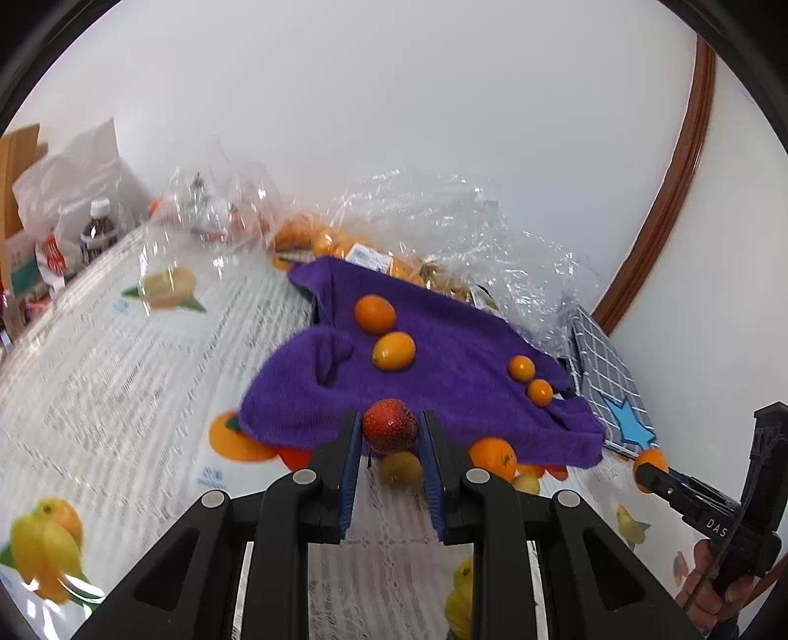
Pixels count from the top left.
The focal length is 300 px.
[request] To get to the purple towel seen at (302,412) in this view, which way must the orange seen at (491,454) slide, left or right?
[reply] Left.
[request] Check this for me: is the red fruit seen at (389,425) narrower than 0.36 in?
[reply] No.
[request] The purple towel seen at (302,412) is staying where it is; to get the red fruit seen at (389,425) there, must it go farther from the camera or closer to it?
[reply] Farther.
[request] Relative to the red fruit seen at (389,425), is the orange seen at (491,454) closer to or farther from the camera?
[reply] Farther.
